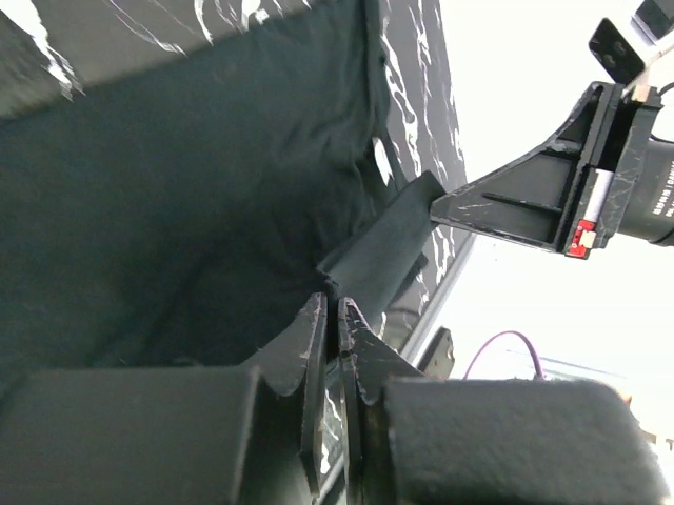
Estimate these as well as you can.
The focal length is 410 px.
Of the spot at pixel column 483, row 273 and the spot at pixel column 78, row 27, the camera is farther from the spot at pixel column 483, row 273.
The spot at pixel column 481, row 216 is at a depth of 10.3in.
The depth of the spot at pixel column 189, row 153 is 8.4in.
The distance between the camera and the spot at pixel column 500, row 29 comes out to 17.7in.
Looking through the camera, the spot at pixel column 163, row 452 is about 1.2in away.
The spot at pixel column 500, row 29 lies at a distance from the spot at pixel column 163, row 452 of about 21.0in.
